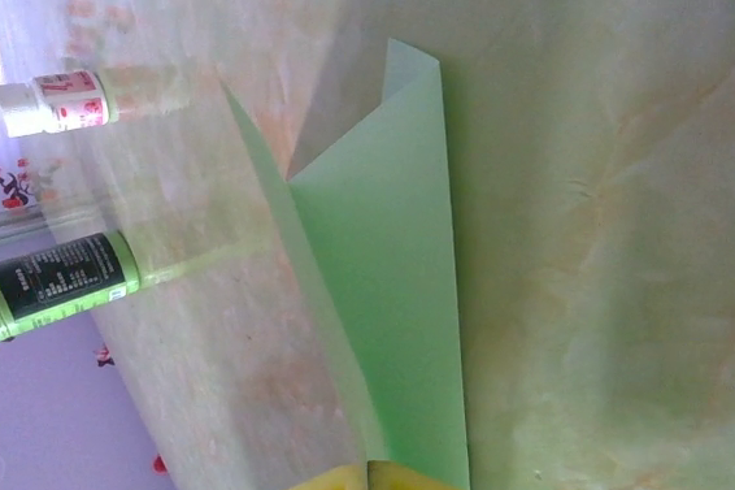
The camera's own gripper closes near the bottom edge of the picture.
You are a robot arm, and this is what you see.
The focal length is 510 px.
<question>On which side, left or right, of the fingers is the green bottle?</question>
<answer>left</answer>
<question>How much more forward travel do the fingers need to be level with the green bottle?</question>
<answer>23.4cm</answer>
